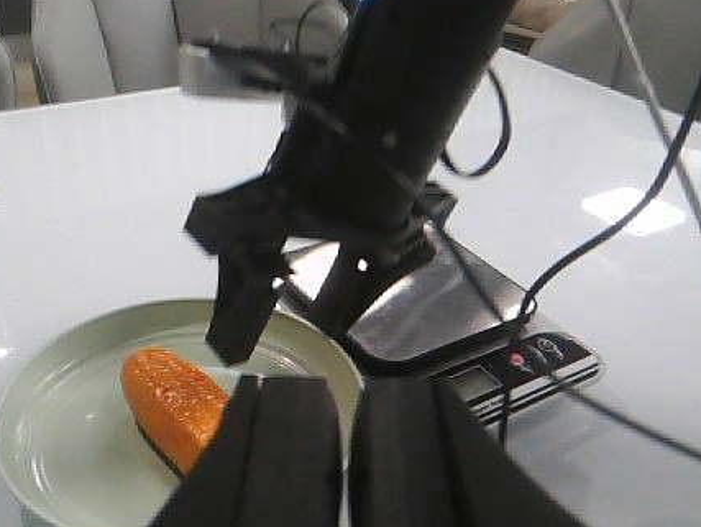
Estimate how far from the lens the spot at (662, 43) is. 1.145 m
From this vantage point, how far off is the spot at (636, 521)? 0.430 m
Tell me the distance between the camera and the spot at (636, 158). 0.853 m
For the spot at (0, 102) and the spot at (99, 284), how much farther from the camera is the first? 0.431 m
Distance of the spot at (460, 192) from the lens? 0.757 m
